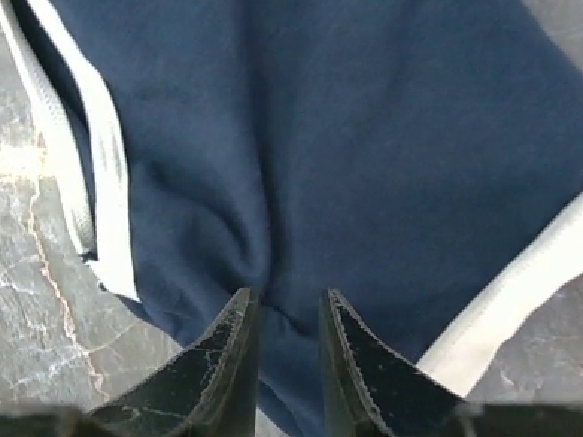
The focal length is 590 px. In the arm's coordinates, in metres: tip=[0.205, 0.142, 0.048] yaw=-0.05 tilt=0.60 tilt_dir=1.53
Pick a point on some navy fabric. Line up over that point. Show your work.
Navy fabric: pixel (354, 118)
Spot straight below the gripper: (290, 274)
Error right in the picture ≈ 0.018 m
Error up in the picture ≈ 0.046 m
Picture right, in the arm's axes = (cos(yaw), sin(yaw)) = (cos(-0.05), sin(-0.05)) = (0.999, -0.050)
Picture up, in the arm's axes = (-sin(yaw), cos(yaw)) = (0.050, 0.999)
Move = error right × picture right + error up × picture up = 0.018 × (0.999, -0.050) + 0.046 × (0.050, 0.999) = (0.020, 0.045) m
Goal = tip + move = (0.205, 0.142) + (0.020, 0.045) = (0.225, 0.187) m
Distance to move = √(0.020² + 0.045²) = 0.049 m
Lined up before moving (within 0.02 m)? 0.049 ≥ 0.02, so no
